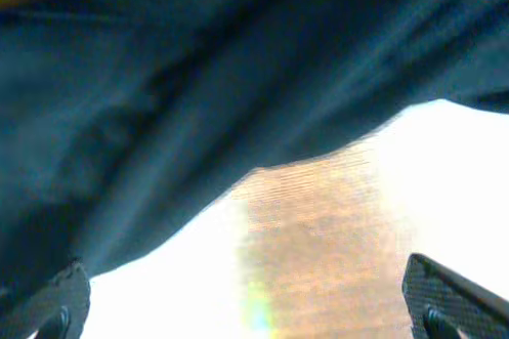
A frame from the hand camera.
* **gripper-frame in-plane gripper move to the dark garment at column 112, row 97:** left 0.05m, up 0.04m
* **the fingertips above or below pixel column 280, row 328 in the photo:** above
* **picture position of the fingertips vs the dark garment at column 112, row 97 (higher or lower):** lower
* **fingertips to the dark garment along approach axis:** 0.04m
